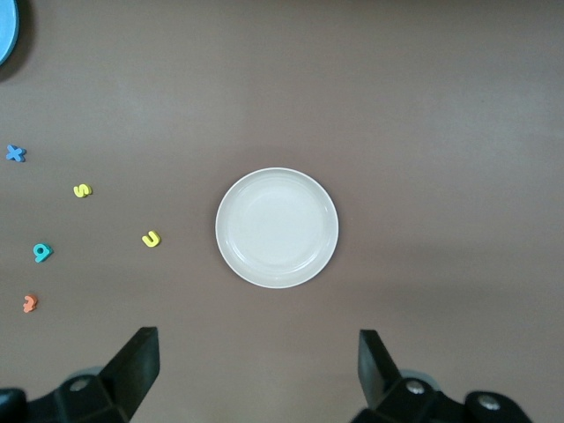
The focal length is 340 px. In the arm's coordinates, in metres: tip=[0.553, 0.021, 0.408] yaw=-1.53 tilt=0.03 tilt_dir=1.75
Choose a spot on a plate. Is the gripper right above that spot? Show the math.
Plate: at (277, 222)
Spot straight below the gripper: (282, 219)
Offset right in the picture ≈ -0.009 m
Offset up in the picture ≈ -0.005 m
Picture right, in the arm's axes = (cos(yaw), sin(yaw)) = (cos(-1.53), sin(-1.53)) = (0.041, -0.999)
Picture up, in the arm's axes = (-sin(yaw), cos(yaw)) = (0.999, 0.041)
Move = offset right * picture right + offset up * picture up = -0.009 * (0.041, -0.999) + (-0.005) * (0.999, 0.041) = (-0.005, 0.009) m
New position = tip + move = (0.553, 0.021) + (-0.005, 0.009) = (0.548, 0.030) m
Length of the move = sqrt((-0.005)^2 + 0.009^2) = 0.010 m
Lined up (within 0.02 m)? 0.010 < 0.02, so yes
